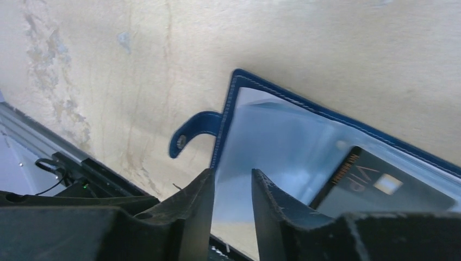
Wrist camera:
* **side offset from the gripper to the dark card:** Right by 80 millimetres
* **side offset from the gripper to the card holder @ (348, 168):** Right by 69 millimetres
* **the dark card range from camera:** 137 millimetres
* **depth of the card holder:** 139 millimetres
